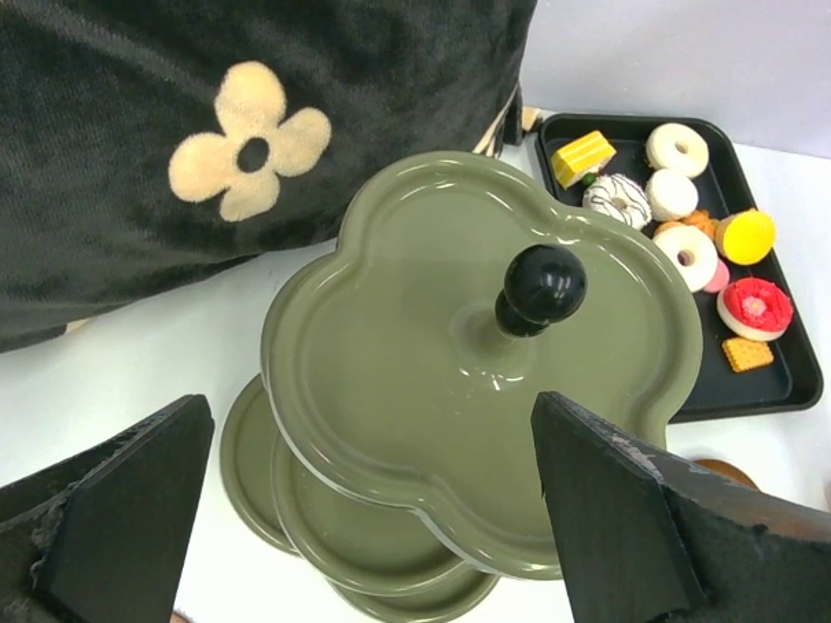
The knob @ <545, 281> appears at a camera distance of 20.8 centimeters.
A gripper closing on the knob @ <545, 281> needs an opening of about 3.8 centimeters.
